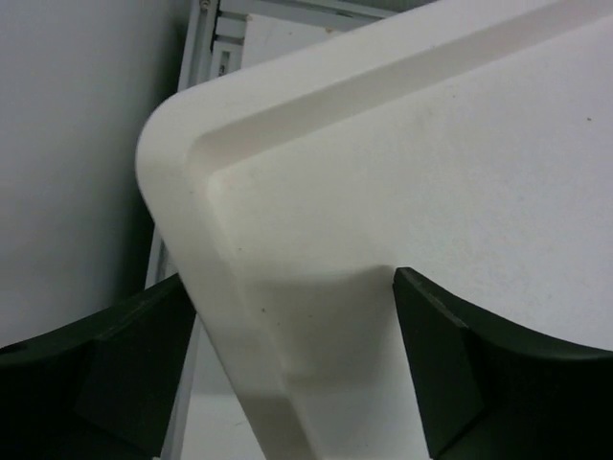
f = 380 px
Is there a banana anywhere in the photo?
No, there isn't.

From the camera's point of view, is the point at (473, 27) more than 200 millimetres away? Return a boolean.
False

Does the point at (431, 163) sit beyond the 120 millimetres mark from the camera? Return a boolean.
True

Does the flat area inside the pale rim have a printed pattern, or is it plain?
It is plain, with no printed pattern on it.

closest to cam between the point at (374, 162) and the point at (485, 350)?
Should be the point at (485, 350).

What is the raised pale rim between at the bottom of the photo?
Two black gripper fingers

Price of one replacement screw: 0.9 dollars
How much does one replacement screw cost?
0.9 dollars

